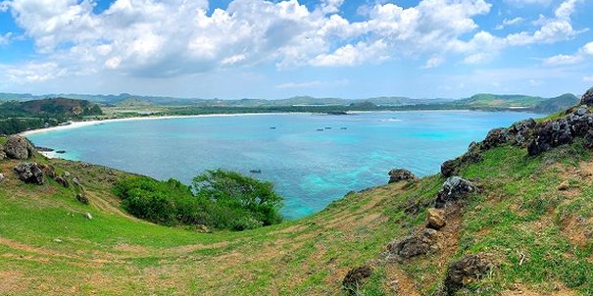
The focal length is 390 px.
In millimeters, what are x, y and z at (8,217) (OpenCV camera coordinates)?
(-23465, 5629, 32760)

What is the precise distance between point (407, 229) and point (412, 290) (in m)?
8.36

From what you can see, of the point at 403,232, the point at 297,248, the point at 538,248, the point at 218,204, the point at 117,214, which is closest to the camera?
the point at 538,248

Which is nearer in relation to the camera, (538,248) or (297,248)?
(538,248)

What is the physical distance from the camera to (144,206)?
5049 cm

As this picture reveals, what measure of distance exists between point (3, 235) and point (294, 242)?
67.9ft

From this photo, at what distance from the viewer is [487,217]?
1766cm

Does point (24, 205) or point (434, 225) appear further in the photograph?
point (24, 205)

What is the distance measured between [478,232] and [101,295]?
1888 cm

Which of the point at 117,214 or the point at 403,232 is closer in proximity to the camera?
the point at 403,232

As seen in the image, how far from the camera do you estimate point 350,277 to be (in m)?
15.9

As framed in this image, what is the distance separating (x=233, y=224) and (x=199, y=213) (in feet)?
16.2

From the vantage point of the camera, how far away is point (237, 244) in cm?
3167

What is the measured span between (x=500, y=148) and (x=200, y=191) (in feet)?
158

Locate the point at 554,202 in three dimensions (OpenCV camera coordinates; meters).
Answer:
(11.46, 2.42, 16.85)

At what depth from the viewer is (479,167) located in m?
29.1

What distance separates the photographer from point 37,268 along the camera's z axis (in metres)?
23.3

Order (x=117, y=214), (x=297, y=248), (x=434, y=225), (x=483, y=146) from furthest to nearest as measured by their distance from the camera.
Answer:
(x=117, y=214) > (x=483, y=146) > (x=297, y=248) > (x=434, y=225)

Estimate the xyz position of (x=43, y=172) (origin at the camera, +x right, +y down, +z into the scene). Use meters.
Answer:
(-26.78, 2.64, 42.38)

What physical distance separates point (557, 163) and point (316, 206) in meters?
54.4

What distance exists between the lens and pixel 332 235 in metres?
28.0

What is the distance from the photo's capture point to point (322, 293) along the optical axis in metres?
16.7

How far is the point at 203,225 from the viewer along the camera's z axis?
4874 cm
